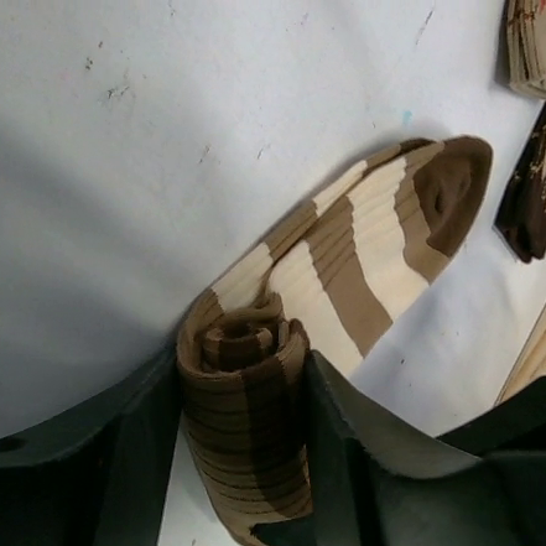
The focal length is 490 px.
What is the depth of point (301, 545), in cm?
17.3
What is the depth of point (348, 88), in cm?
16.7
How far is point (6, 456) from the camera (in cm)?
6.5
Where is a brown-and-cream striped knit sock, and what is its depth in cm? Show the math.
Position in the image: (331, 277)
Edges: (207, 486), (400, 145)
Size in pixels = √((400 - 207)² + (486 - 145)²) = 392 px
Actual size ≈ 14.3 cm
Depth = focal length · actual size / size in pixels = 490 · 14.3 / 392 = 17.9 cm
